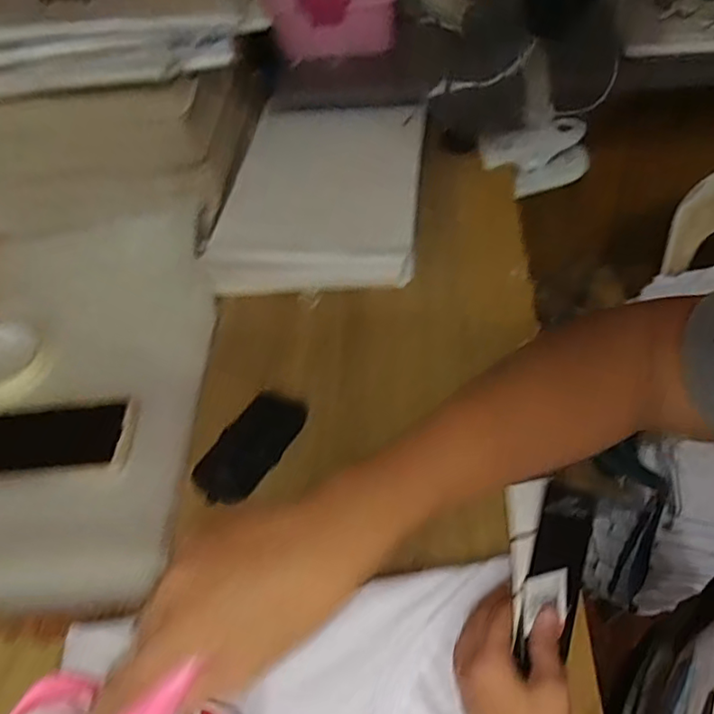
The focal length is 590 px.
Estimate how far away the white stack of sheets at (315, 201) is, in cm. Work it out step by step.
Opposite edges: (209, 238), (415, 237)
Physical size ≈ 24.0 cm
Size in pixels = √((415 − 209)² + (238 − 237)²) = 206 px
Distance from the camera = focal length × physical size / size in pixels = 590 × 24.0 / 206 = 68.7 cm
